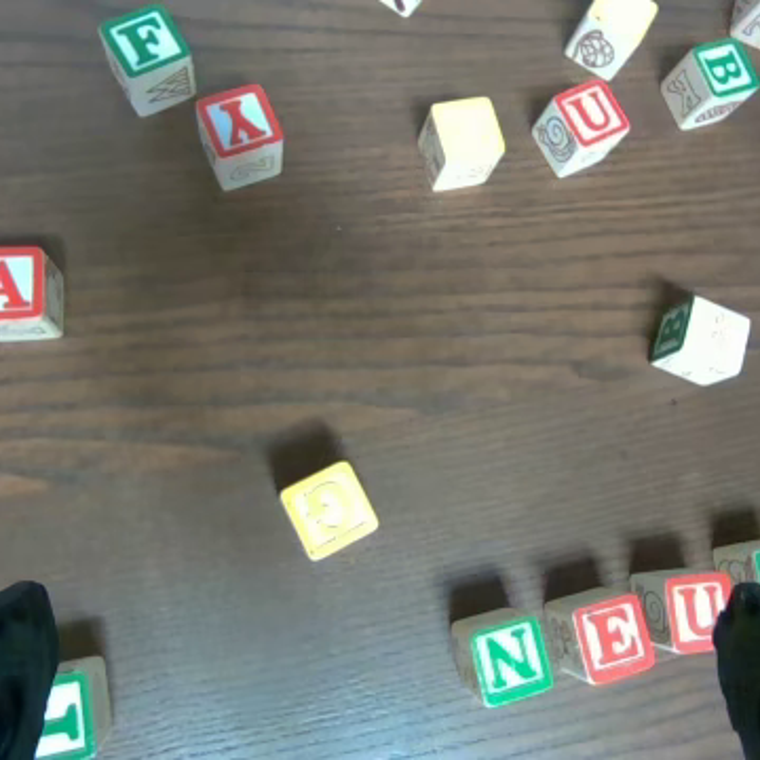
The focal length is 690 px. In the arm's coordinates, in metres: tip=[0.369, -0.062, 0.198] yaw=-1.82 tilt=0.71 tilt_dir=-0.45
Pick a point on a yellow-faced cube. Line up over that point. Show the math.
Yellow-faced cube: pixel (330, 514)
Where the gripper would land: (290, 571)
Error right in the picture ~ 0.013 m
Error up in the picture ~ 0.024 m
Picture right, in the arm's axes = (cos(yaw), sin(yaw)) = (cos(-1.82), sin(-1.82)) = (-0.247, -0.969)
Picture up, in the arm's axes = (-sin(yaw), cos(yaw)) = (0.969, -0.247)
Move = error right * picture right + error up * picture up = 0.013 * (-0.247, -0.969) + 0.024 * (0.969, -0.247) = (0.020, -0.019) m
New position = tip + move = (0.369, -0.062) + (0.020, -0.019) = (0.389, -0.081) m
Length of the move = sqrt(0.020**2 + (-0.019)**2) = 0.028 m
Lined up already (within 0.02 m)? 0.028 >= 0.02, so no
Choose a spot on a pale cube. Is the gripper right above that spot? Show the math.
Pale cube: pixel (706, 330)
Where the gripper would land: (290, 571)
Error right in the picture ~ 0.183 m
Error up in the picture ~ 0.111 m
Picture right, in the arm's axes = (cos(yaw), sin(yaw)) = (cos(-1.82), sin(-1.82)) = (-0.247, -0.969)
Picture up, in the arm's axes = (-sin(yaw), cos(yaw)) = (0.969, -0.247)
Move = error right * picture right + error up * picture up = 0.183 * (-0.247, -0.969) + 0.111 * (0.969, -0.247) = (0.062, -0.205) m
New position = tip + move = (0.369, -0.062) + (0.062, -0.205) = (0.431, -0.267) m
Length of the move = sqrt(0.062**2 + (-0.205)**2) = 0.214 m
Lined up (within 0.02 m)? 0.214 >= 0.02, so no
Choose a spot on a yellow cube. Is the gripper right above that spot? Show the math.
Yellow cube: pixel (463, 146)
Where the gripper would land: (290, 571)
Error right in the picture ~ 0.067 m
Error up in the picture ~ 0.189 m
Picture right, in the arm's axes = (cos(yaw), sin(yaw)) = (cos(-1.82), sin(-1.82)) = (-0.247, -0.969)
Picture up, in the arm's axes = (-sin(yaw), cos(yaw)) = (0.969, -0.247)
Move = error right * picture right + error up * picture up = 0.067 * (-0.247, -0.969) + 0.189 * (0.969, -0.247) = (0.167, -0.112) m
New position = tip + move = (0.369, -0.062) + (0.167, -0.112) = (0.536, -0.174) m
Length of the move = sqrt(0.167**2 + (-0.112)**2) = 0.201 m
Lined up (within 0.02 m)? 0.201 >= 0.02, so no
